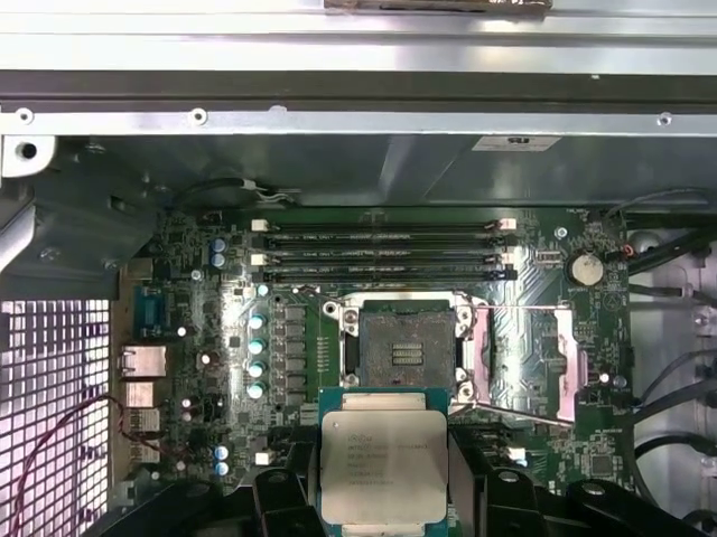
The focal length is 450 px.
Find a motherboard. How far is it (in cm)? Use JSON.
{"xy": [267, 307], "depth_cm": 27.6}
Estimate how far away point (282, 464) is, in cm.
12.7
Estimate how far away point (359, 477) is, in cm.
15.0
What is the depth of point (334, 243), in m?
0.277
